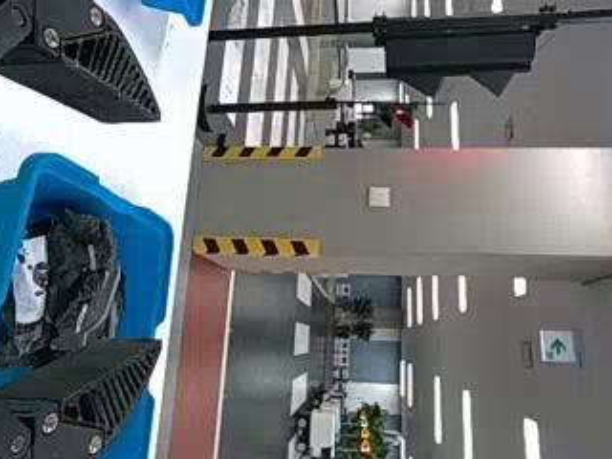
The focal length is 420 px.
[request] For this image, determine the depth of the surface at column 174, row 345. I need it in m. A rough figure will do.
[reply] Roughly 2.41m.
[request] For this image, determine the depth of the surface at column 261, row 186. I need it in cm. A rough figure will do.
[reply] Roughly 268cm.
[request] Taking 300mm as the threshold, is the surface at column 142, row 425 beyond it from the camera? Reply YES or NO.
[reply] YES.
